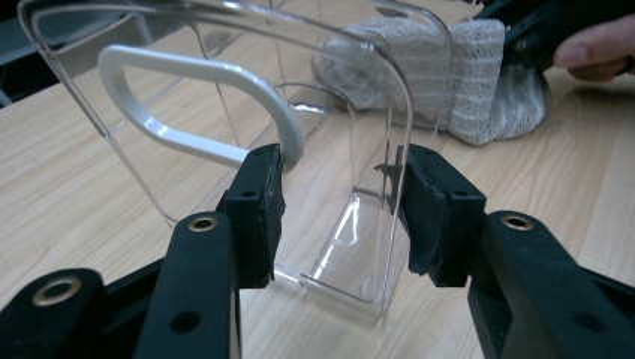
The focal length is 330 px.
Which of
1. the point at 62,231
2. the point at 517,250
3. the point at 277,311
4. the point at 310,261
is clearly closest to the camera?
the point at 517,250

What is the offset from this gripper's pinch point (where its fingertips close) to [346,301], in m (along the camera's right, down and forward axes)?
(0.011, 0.071, 0.068)

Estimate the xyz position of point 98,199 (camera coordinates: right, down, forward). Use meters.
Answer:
(-0.167, 0.015, 0.246)

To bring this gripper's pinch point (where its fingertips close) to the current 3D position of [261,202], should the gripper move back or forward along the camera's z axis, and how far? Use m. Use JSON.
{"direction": "back", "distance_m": 0.029}

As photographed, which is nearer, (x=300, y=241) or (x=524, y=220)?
(x=524, y=220)

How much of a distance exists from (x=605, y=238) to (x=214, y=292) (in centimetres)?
22.8

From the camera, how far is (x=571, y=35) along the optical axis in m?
0.198

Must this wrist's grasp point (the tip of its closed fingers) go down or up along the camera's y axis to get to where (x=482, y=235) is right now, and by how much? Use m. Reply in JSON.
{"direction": "down", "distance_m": 0.018}

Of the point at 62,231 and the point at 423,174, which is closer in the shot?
the point at 423,174

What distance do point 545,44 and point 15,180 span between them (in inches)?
16.18

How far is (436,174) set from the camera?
0.089 meters

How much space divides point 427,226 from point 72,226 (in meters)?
0.249

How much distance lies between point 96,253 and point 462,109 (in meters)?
0.271

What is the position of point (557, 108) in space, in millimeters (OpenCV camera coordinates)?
(203, -60, 272)

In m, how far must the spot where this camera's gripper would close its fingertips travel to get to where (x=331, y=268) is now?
0.102

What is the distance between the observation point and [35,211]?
0.796 feet

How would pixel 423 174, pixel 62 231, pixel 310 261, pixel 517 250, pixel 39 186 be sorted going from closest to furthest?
1. pixel 517 250
2. pixel 423 174
3. pixel 310 261
4. pixel 62 231
5. pixel 39 186

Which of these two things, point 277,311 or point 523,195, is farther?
point 523,195

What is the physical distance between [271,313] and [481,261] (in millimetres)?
128

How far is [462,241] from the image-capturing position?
81mm

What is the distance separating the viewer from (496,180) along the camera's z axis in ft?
0.737

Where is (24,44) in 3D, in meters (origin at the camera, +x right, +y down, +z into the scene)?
(-1.350, -0.626, 1.490)

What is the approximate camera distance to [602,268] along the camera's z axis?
0.578 ft

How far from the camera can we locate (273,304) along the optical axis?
178 millimetres

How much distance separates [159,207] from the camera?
0.230 metres

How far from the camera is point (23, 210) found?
0.245m

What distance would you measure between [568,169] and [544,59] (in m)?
0.078
